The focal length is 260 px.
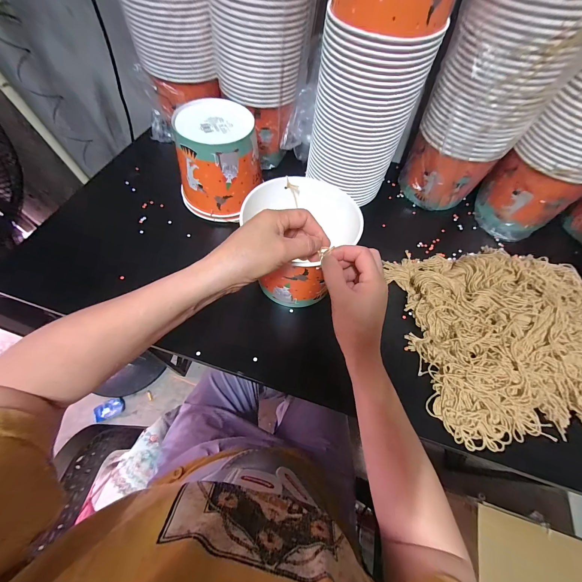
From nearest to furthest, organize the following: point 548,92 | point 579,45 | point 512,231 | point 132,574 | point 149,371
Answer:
point 132,574
point 579,45
point 548,92
point 512,231
point 149,371

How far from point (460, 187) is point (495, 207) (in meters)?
0.094

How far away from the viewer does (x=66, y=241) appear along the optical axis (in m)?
0.738

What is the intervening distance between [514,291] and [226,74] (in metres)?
0.612

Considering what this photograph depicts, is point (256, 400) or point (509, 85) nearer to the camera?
point (509, 85)

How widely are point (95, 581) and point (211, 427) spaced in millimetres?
365

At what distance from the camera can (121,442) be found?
1.633 feet

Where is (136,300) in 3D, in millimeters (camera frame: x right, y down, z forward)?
(-141, 9, 239)

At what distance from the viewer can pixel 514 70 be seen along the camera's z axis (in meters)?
0.343

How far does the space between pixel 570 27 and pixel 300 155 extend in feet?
1.414

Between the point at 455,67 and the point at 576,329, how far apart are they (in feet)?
1.386

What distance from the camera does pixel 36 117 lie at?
2.125ft

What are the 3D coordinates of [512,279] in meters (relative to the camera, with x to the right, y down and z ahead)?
(0.352, -0.018, 0.415)

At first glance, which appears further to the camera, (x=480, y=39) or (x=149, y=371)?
(x=149, y=371)

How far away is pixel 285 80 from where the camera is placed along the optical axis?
474 millimetres

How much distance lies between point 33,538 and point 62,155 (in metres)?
0.869

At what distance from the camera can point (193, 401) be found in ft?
1.863

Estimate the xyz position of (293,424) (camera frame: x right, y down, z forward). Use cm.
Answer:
(0.5, 28.9, 56.7)

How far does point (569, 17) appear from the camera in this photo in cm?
29.9

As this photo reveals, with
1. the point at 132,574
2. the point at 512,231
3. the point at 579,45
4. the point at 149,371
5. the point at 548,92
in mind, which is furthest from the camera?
the point at 149,371

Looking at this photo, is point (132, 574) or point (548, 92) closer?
point (132, 574)

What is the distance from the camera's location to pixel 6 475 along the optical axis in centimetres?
18.2

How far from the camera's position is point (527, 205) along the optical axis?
0.493 meters
